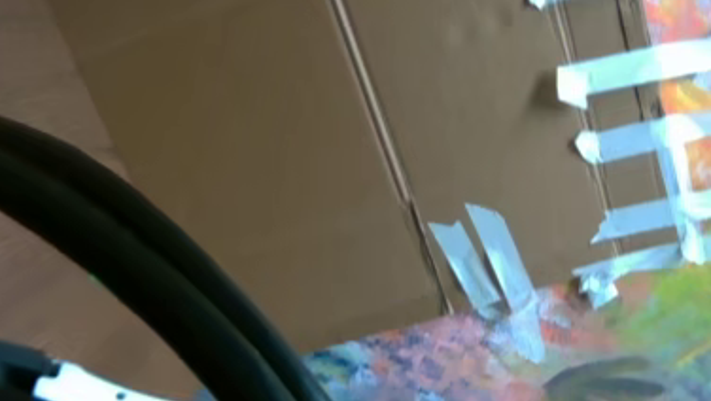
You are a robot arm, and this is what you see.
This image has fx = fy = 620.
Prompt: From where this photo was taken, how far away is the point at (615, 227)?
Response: ~0.989 metres.

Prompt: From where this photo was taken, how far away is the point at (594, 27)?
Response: ~0.903 metres.

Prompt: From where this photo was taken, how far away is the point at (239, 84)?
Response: ~1.000 metres.

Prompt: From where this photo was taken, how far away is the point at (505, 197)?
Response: ~0.997 metres.

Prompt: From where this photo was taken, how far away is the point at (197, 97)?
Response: ~1.015 metres.

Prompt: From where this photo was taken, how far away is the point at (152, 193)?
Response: ~1.068 metres.

